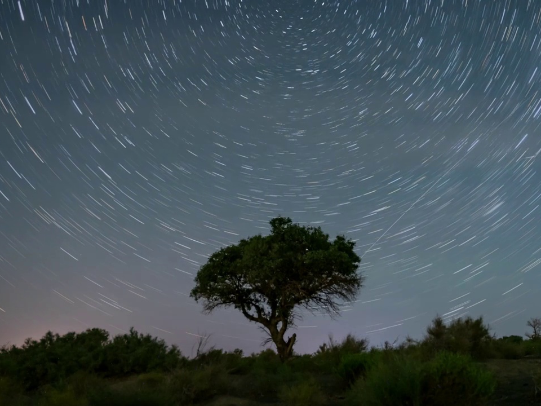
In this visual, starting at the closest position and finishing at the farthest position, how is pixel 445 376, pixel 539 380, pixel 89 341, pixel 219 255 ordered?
pixel 445 376 → pixel 539 380 → pixel 89 341 → pixel 219 255

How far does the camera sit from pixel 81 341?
20979mm

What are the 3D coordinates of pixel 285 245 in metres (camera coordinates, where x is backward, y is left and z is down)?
(-23.06, -0.66, 1.82)

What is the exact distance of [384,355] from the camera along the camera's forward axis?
15.5 metres

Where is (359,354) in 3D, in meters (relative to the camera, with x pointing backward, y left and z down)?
(-16.53, -2.72, 4.63)

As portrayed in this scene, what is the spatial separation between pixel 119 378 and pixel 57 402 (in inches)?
271

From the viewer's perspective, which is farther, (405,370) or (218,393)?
(218,393)

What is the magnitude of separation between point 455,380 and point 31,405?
9791 millimetres

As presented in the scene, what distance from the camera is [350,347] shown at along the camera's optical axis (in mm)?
21088

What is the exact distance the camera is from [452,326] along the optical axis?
1893cm

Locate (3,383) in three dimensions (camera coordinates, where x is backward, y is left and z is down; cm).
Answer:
(-1503, 733, 495)

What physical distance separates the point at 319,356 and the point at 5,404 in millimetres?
11147

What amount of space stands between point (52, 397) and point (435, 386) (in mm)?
8092

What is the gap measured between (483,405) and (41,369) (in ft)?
46.2

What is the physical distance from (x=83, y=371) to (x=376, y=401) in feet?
36.2

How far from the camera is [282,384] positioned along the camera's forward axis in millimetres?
14477

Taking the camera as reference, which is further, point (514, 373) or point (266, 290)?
point (266, 290)

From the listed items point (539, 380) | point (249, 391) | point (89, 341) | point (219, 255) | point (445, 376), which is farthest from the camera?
point (219, 255)

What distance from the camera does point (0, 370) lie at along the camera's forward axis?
58.6 ft

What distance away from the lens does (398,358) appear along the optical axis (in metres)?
11.4

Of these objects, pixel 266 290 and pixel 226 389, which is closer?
pixel 226 389

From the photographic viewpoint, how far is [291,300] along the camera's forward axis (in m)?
23.2

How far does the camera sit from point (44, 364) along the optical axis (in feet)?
60.4
